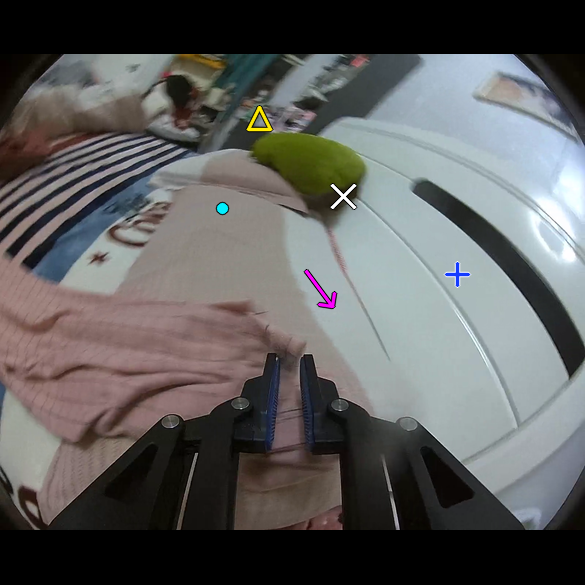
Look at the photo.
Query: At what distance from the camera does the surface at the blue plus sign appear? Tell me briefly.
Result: It's roughly 31.6 cm from the lens.
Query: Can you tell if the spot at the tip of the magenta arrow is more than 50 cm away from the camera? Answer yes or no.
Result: No
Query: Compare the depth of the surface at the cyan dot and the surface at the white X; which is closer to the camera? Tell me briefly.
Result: the surface at the cyan dot
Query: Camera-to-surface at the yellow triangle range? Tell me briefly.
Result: It's 100.8 cm away.
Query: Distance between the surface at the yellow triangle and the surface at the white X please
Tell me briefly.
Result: My estimate is 96.4 cm.
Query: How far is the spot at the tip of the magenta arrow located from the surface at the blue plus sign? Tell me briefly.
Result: Around 24.2 cm.
